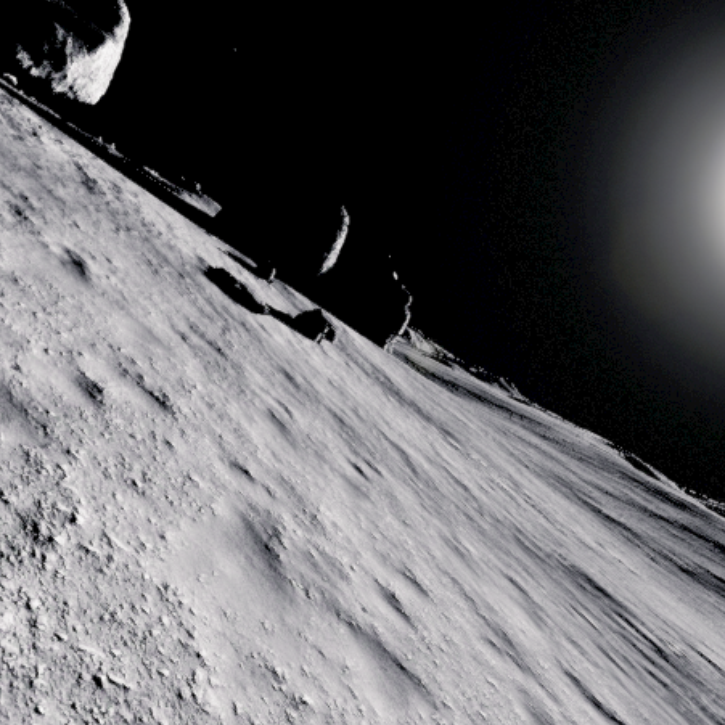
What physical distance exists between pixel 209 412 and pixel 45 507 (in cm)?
370

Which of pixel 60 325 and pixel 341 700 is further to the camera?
pixel 60 325

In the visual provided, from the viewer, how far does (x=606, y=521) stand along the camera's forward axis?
33634mm

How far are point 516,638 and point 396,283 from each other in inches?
1586

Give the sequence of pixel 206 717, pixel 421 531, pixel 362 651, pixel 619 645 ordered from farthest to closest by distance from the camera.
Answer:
pixel 619 645
pixel 421 531
pixel 362 651
pixel 206 717

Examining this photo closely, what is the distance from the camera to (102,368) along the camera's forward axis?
5783mm

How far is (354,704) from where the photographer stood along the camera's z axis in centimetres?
388

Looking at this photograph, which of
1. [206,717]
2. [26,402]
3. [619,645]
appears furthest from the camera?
[619,645]

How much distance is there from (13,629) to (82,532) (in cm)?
96

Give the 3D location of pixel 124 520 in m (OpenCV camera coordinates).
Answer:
(-1.87, 1.25, 3.82)

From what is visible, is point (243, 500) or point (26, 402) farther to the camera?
point (243, 500)

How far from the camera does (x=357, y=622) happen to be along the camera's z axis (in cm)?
498

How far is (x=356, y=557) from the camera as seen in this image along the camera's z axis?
20.8 feet

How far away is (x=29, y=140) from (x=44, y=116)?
335 inches

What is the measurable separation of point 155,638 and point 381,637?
2714 millimetres

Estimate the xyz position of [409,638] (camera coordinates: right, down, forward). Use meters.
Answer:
(0.49, 3.02, 5.44)

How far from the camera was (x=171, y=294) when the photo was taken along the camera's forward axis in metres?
11.3

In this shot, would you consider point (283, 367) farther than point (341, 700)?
Yes

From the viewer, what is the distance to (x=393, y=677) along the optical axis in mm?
4582

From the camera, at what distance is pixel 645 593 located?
21.0 m

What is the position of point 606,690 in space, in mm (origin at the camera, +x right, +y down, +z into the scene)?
(4081, 5554, 8637)

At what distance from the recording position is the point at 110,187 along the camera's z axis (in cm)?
1821

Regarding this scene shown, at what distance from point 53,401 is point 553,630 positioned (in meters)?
9.45
